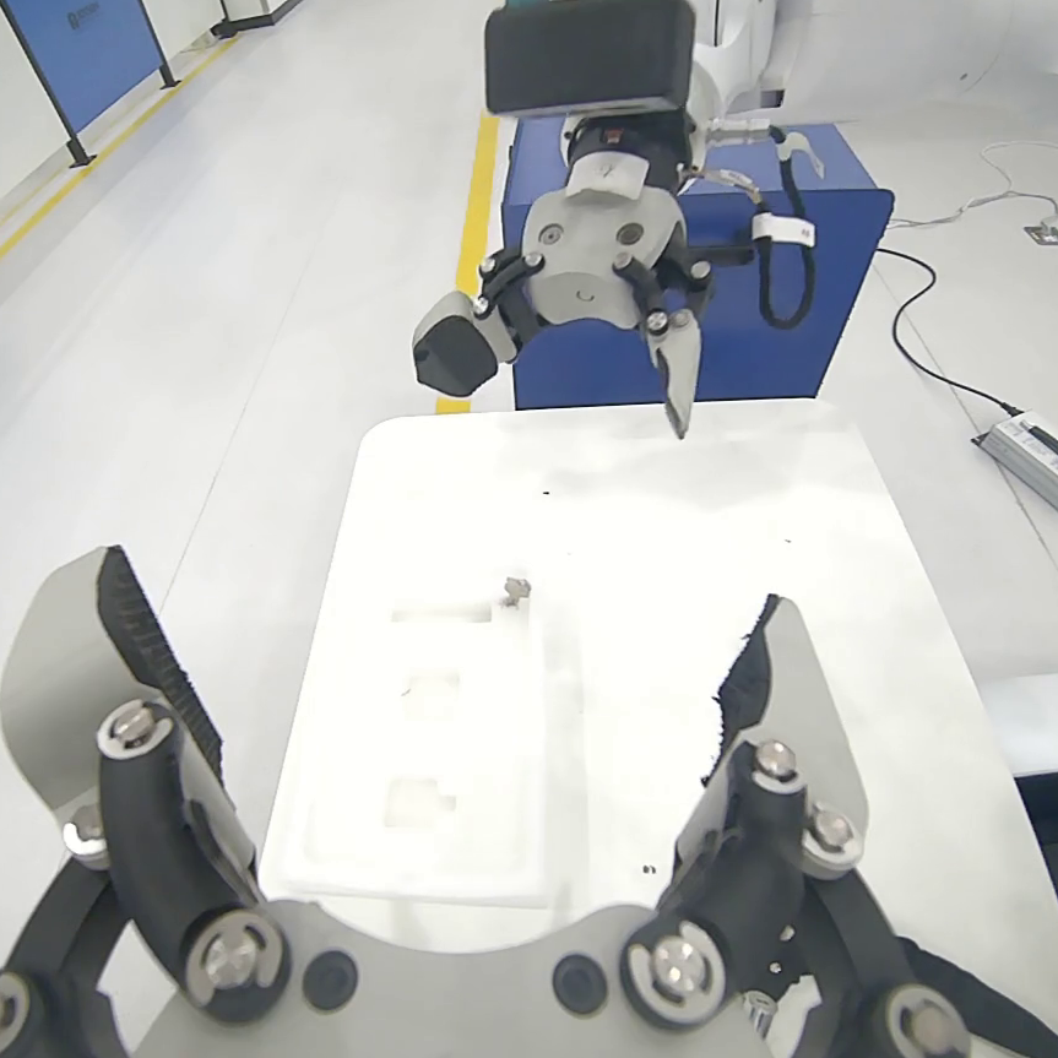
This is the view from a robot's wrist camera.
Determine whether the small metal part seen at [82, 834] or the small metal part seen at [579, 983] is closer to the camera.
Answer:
The small metal part seen at [579, 983], I think.
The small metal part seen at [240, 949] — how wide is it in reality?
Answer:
Probably around 1.1 cm.
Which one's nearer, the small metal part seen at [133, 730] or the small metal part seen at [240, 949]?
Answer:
That would be the small metal part seen at [240, 949].
